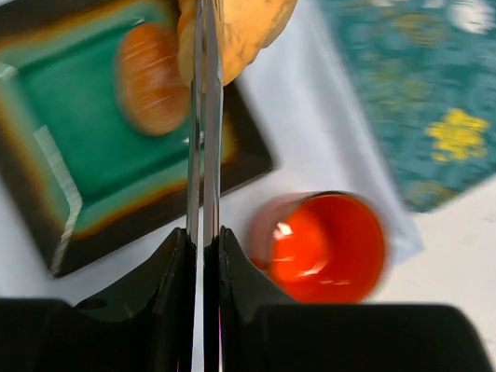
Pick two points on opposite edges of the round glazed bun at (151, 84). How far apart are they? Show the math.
True size: about 8.4 cm
Opposite edges: (138, 26), (163, 133)
Apparent size = sqrt((163 - 138)^2 + (133 - 26)^2) = 110 px
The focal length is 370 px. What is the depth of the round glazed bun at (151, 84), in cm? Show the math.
Depth = focal length * true size / apparent size = 370 * 8.4 / 110 = 28.3 cm
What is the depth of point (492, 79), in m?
0.359
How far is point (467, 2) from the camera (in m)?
0.354
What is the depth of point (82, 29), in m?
0.295
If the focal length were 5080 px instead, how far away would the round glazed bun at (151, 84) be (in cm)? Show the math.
Depth = focal length * true size / apparent size = 5080 * 8.4 / 110 = 387.9 cm
